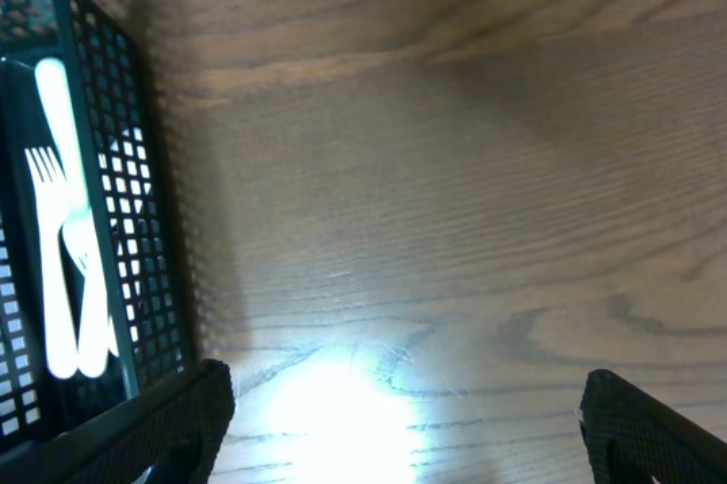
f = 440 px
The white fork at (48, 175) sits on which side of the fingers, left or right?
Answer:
left
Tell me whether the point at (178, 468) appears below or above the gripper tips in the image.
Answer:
below
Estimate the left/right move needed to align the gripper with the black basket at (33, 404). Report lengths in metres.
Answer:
left 0.249m
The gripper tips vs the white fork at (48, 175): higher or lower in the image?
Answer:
lower
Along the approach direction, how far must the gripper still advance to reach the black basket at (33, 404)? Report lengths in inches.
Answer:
5.7in
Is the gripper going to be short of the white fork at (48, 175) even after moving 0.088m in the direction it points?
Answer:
yes
